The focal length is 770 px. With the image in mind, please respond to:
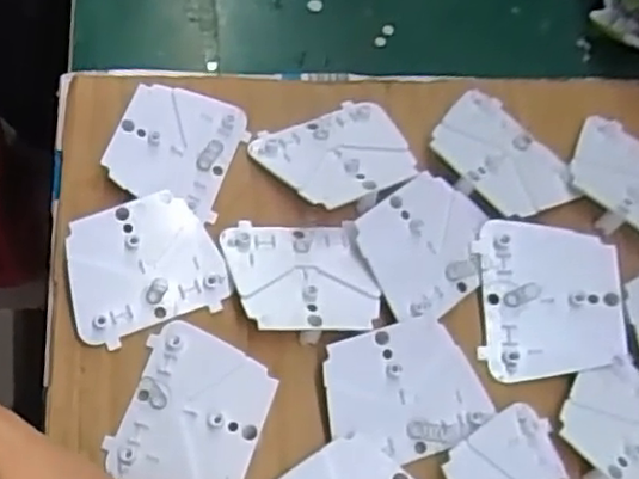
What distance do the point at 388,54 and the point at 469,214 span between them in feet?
0.419

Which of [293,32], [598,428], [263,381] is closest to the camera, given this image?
[263,381]

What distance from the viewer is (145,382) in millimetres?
368

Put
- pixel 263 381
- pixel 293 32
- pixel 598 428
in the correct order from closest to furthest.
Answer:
pixel 263 381 < pixel 598 428 < pixel 293 32

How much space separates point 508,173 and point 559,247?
0.049 m

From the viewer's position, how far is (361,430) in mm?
375

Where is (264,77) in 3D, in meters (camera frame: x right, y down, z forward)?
(-0.035, -0.096, 0.476)

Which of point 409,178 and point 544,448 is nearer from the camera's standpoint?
point 544,448

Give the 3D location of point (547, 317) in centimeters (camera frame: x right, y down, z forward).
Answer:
(11.0, 4.1, 43.0)

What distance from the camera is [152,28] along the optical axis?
0.476 metres

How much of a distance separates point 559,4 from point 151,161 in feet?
0.982

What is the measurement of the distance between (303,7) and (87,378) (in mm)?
279

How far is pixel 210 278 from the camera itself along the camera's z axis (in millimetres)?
398

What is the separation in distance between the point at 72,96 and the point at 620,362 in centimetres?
32.4

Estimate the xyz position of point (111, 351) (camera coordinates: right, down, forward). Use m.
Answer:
(-0.104, 0.057, 0.376)

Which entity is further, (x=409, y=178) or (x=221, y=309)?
(x=409, y=178)

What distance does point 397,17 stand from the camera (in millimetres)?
523

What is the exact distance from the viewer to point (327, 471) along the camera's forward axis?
363mm

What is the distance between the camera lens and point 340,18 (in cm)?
51.6

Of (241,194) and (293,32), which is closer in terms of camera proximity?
(241,194)

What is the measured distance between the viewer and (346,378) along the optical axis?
0.384m

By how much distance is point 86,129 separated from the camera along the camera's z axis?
1.407ft

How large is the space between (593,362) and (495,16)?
23.3 centimetres
